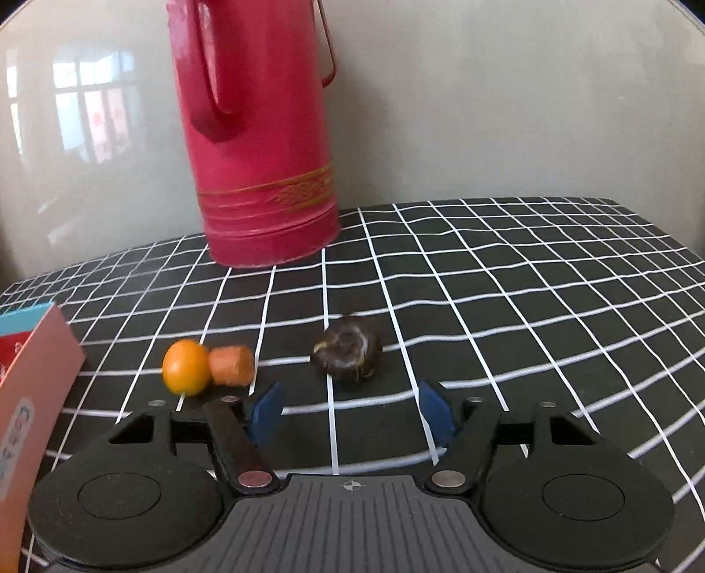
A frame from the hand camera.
range the cloth at (506, 308) to the dark fruit at (348, 353):
13 cm.
depth reading for the cloth at (506, 308):
23 cm.
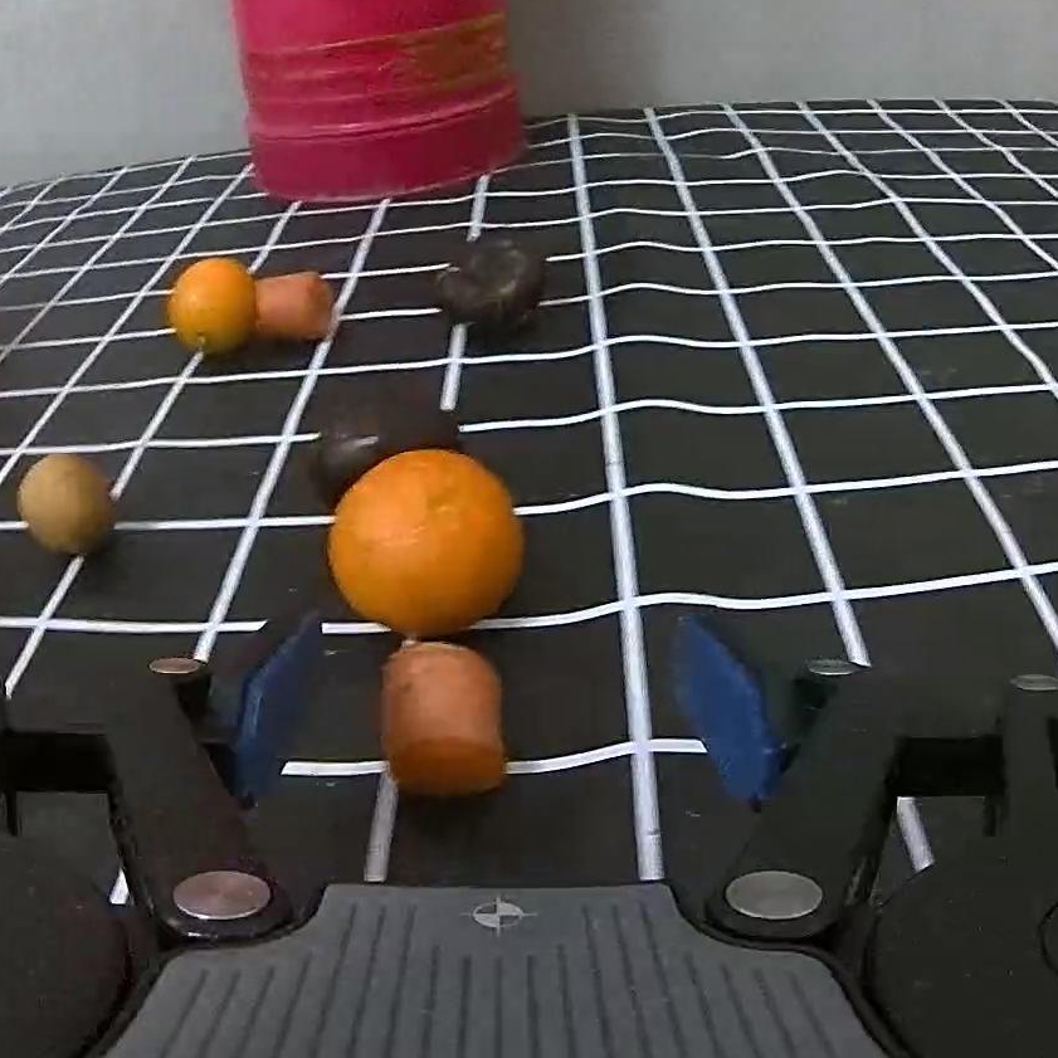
range the larger orange at (427, 544) to the carrot-like stub at (445, 720):
4 cm.
depth reading for the carrot-like stub at (445, 720):
16 cm.
